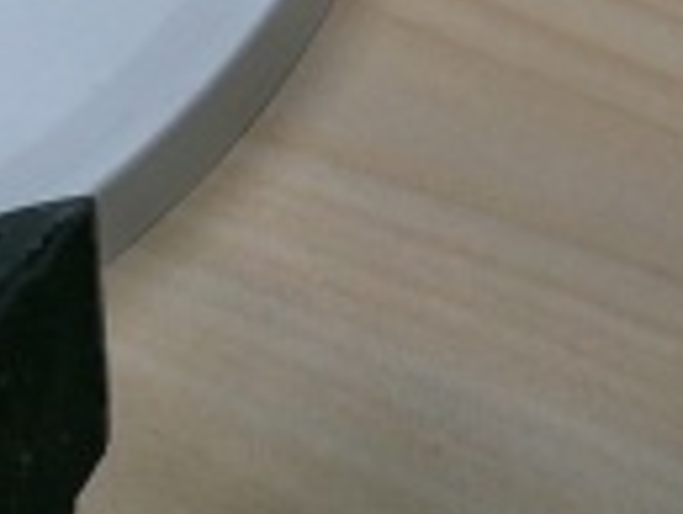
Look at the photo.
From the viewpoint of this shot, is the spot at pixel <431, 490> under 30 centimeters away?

Yes

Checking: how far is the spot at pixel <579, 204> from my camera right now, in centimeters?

14 centimeters

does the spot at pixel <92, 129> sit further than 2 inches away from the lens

Yes

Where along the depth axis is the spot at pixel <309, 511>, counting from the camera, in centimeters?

12 centimeters

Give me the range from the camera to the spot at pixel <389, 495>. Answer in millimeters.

122 millimeters

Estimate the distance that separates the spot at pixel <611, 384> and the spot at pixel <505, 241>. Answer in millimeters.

21 millimeters

